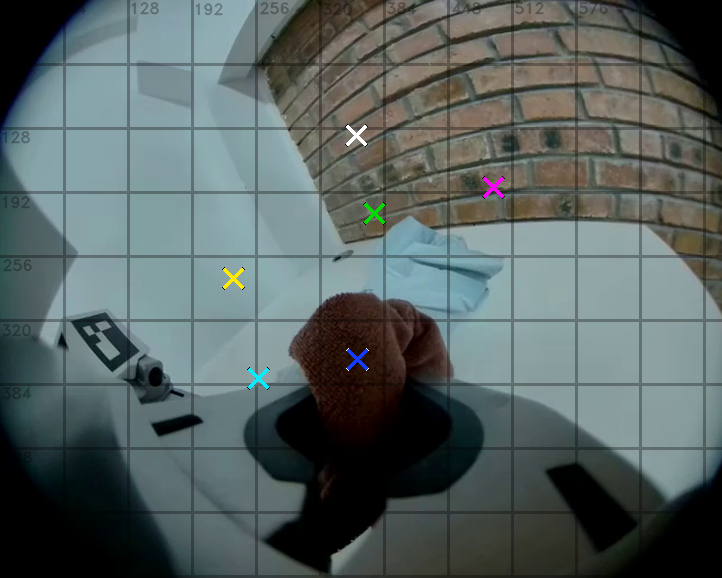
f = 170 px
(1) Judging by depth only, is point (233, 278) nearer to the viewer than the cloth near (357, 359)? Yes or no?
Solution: No.
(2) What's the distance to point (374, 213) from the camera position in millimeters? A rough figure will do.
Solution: Roughly 461 millimetres.
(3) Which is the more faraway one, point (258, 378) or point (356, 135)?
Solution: Point (356, 135).
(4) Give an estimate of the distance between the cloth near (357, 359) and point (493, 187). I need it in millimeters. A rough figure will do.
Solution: Roughly 388 millimetres.
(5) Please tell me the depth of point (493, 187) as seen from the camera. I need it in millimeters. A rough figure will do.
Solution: Roughly 256 millimetres.
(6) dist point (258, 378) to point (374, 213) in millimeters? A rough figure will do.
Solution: Roughly 461 millimetres.
